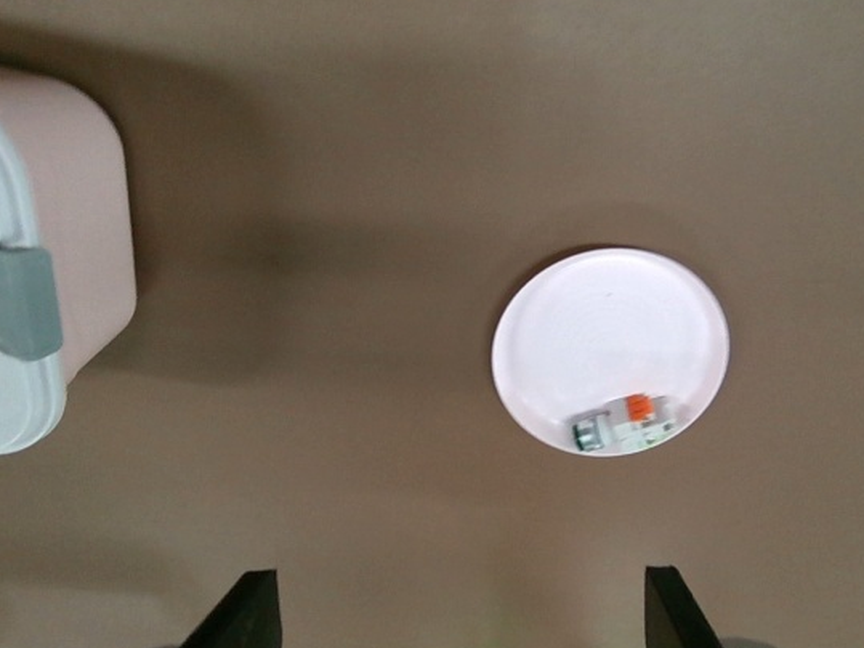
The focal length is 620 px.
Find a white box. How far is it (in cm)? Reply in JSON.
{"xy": [56, 167], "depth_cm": 36.1}
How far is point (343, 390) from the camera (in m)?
0.534
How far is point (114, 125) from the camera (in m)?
0.442
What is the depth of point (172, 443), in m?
0.569
